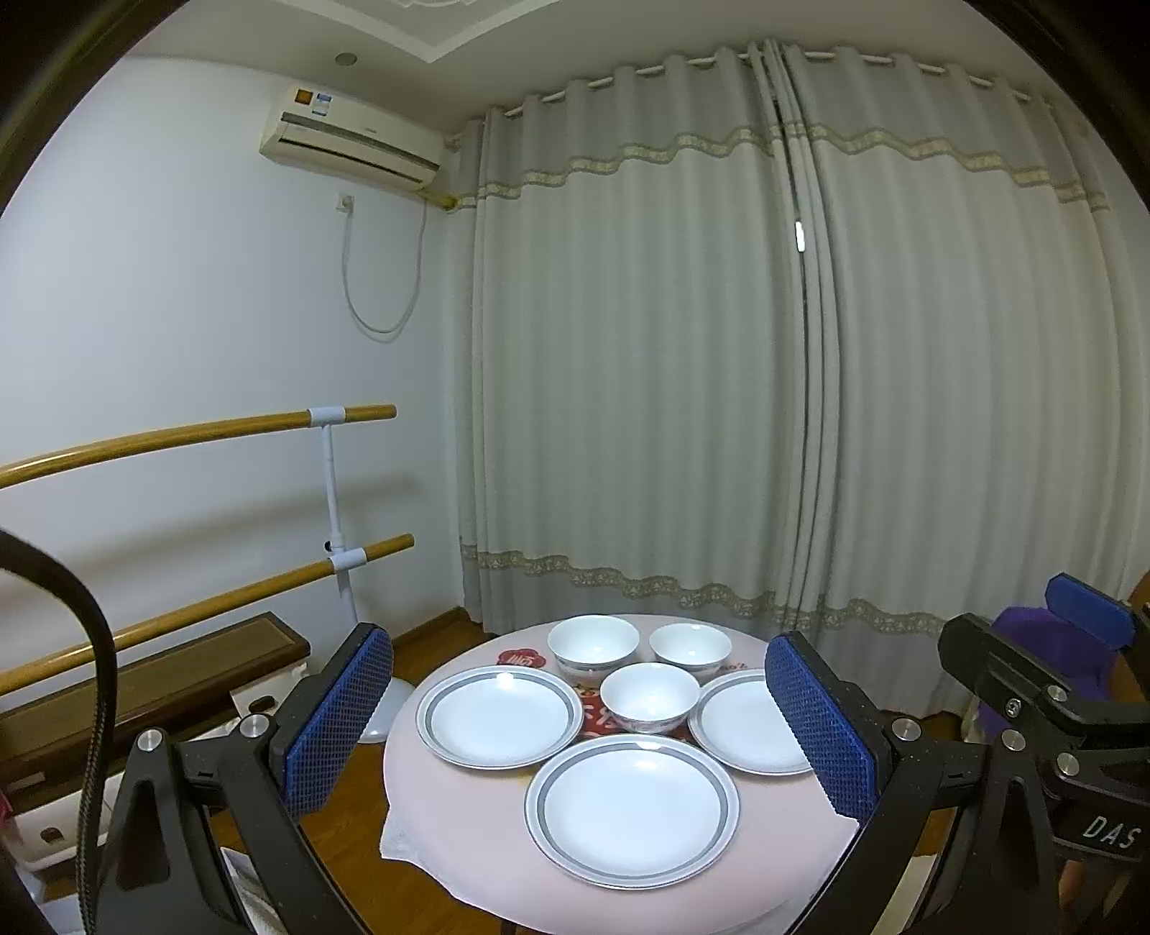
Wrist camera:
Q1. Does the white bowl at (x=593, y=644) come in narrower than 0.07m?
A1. no

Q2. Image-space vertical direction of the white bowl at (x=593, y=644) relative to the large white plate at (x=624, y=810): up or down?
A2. up

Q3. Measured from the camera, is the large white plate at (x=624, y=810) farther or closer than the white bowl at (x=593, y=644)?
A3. closer

